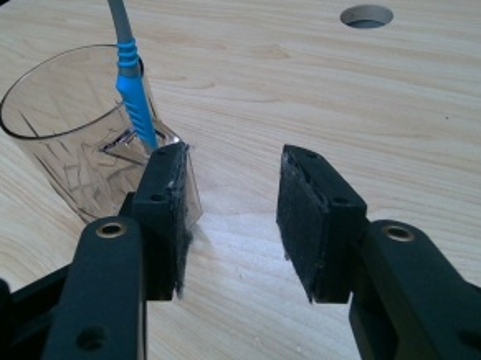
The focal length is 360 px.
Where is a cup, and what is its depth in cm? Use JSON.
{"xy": [61, 113], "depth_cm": 22.3}
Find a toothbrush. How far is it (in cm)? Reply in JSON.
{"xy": [131, 85], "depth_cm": 14.8}
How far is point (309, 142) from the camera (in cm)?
26.2
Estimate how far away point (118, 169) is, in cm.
18.1
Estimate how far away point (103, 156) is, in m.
0.172
